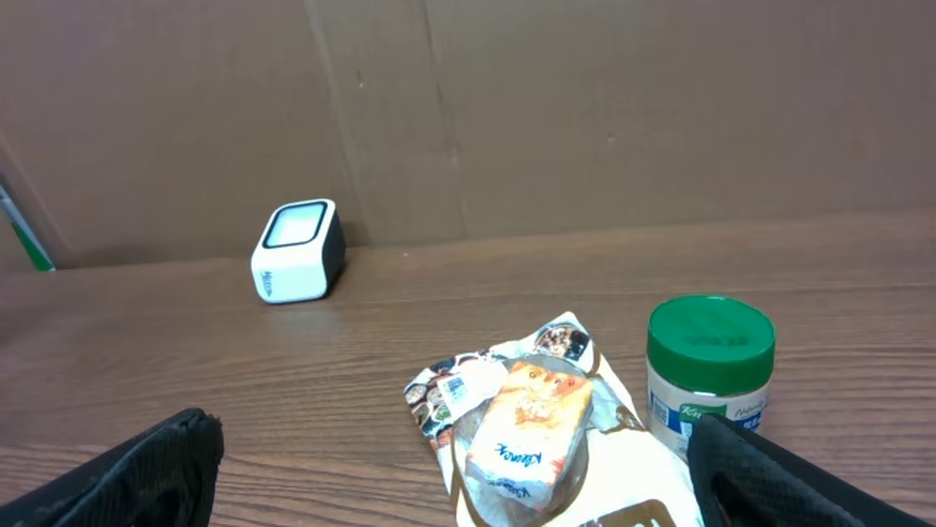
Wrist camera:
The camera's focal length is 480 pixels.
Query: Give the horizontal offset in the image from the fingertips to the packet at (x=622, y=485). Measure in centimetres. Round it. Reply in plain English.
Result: The side-to-side move that centers the gripper on the packet at (x=622, y=485) is 8 cm to the right.
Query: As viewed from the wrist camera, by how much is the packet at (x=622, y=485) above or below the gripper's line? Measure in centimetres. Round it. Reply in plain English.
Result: In the eye-in-hand camera, the up/down gap between the gripper's aim and the packet at (x=622, y=485) is 14 cm down.
